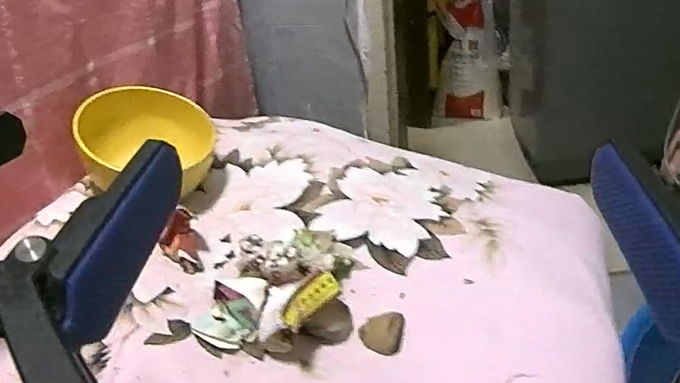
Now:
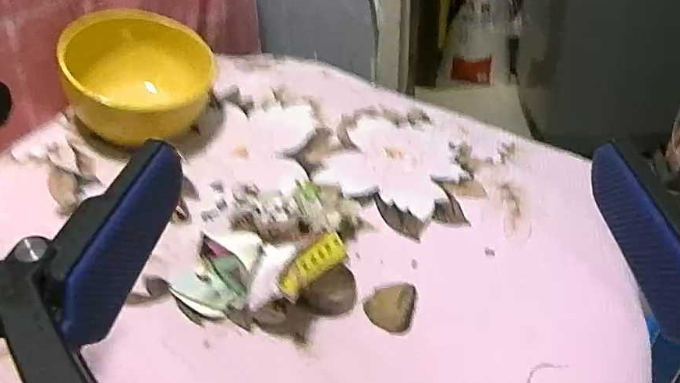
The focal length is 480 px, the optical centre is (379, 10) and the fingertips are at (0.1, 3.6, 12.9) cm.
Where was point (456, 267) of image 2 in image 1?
[439, 297]
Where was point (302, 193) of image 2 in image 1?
[300, 239]
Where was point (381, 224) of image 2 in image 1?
[371, 262]
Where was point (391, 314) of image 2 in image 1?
[383, 339]
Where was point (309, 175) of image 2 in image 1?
[305, 224]
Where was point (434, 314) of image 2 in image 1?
[421, 337]
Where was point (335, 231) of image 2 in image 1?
[329, 270]
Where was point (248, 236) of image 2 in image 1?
[255, 280]
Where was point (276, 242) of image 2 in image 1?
[279, 284]
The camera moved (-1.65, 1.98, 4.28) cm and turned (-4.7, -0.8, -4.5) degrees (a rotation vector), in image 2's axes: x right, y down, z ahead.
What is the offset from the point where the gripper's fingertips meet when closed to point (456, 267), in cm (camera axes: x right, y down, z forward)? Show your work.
In image 1: (439, 297)
Lens distortion: too large to triangulate
Depth ~ 26.5 cm
Right of the camera ~ 4.8 cm
Down from the camera ~ 16.0 cm
Offset = (right, down, depth) - fingertips = (4.8, 16.0, 26.5) - (0.1, 3.6, 12.9) = (4.7, 12.4, 13.6) cm
Would closing now pinch that exact spot? no
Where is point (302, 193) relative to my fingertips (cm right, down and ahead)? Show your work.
In image 1: (300, 239)
Lens distortion: too large to triangulate
Depth ~ 29.8 cm
Right of the camera ~ -5.1 cm
Down from the camera ~ 12.1 cm
Offset = (right, down, depth) - fingertips = (-5.1, 12.1, 29.8) - (0.1, 3.6, 12.9) = (-5.2, 8.5, 16.9) cm
Would closing now pinch that exact spot? no
